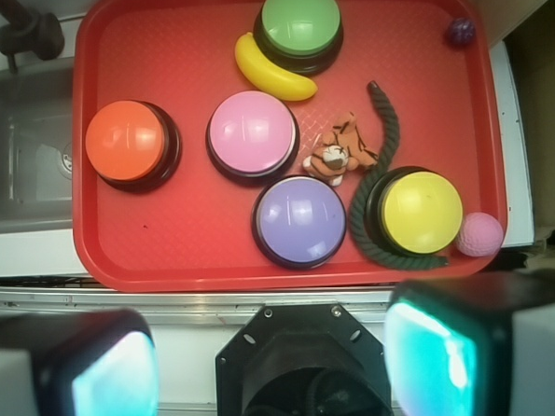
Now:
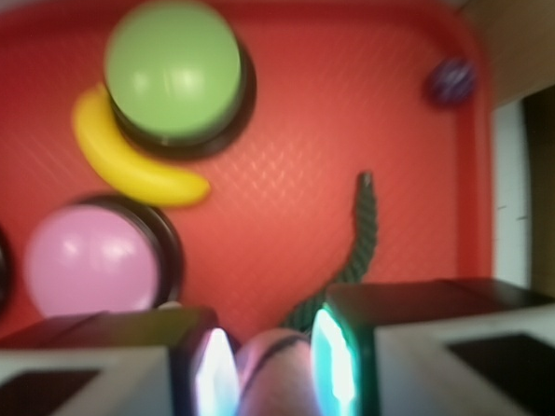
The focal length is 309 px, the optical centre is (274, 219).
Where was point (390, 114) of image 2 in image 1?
[424, 52]
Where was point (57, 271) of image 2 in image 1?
[231, 131]
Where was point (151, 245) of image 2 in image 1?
[288, 117]
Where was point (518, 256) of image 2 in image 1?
[516, 143]
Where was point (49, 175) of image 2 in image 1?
[210, 88]
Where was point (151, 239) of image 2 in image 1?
[287, 115]
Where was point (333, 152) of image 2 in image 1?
[390, 74]
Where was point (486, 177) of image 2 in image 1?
[488, 87]
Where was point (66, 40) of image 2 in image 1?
[219, 7]
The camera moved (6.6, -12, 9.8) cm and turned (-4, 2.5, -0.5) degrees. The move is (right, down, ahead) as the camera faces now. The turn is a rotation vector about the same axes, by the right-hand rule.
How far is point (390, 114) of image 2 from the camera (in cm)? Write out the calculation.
Match in image 1: (424, 52)
Lens distortion: too large to triangulate
Estimated depth ≈ 18.8 cm
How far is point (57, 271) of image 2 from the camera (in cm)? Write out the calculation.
Match in image 1: (231, 131)
Lens distortion: too large to triangulate
Estimated depth ≈ 15.3 cm
